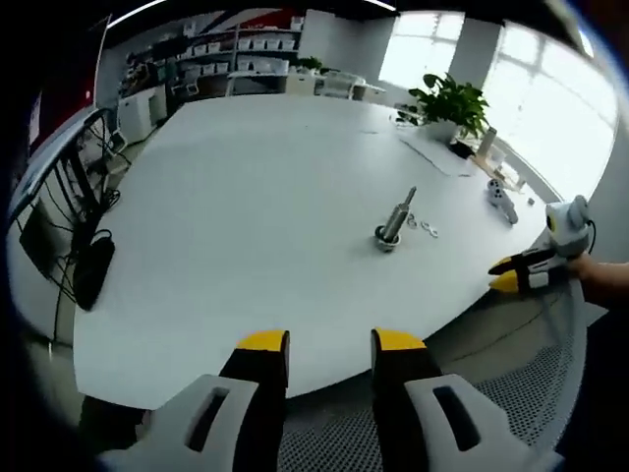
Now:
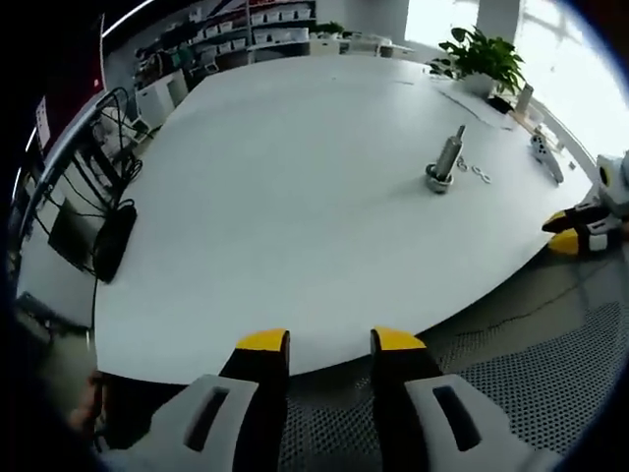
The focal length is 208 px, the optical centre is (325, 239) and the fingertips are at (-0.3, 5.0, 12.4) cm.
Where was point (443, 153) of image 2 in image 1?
[392, 219]
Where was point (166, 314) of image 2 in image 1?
[148, 342]
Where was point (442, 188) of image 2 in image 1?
[390, 248]
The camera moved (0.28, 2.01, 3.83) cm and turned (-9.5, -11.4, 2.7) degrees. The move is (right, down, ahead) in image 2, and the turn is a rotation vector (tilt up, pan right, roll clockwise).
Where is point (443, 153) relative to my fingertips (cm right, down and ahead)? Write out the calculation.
Match in image 1: (392, 219)
Lens distortion: too large to triangulate
Depth by eye ≈ 18.0 cm
Right of the camera ≈ 12.5 cm
Down from the camera ≈ -9.0 cm
From the fingertips = (right, down, depth) - fingertips = (12.5, -9.0, 18.0) - (-0.3, 5.0, 12.4) = (12.8, -14.0, 5.6) cm
Would the fingertips close on that exact spot? no
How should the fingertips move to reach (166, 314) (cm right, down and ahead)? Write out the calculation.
Match in image 1: (148, 342)
Lens distortion: too large to triangulate
Depth by eye ≈ 14.2 cm
Right of the camera ≈ -14.7 cm
Down from the camera ≈ 6.9 cm
From the fingertips = (right, down, depth) - fingertips = (-14.7, 6.9, 14.2) - (-0.3, 5.0, 12.4) = (-14.4, 1.9, 1.8) cm
Would the fingertips close on that exact spot? no
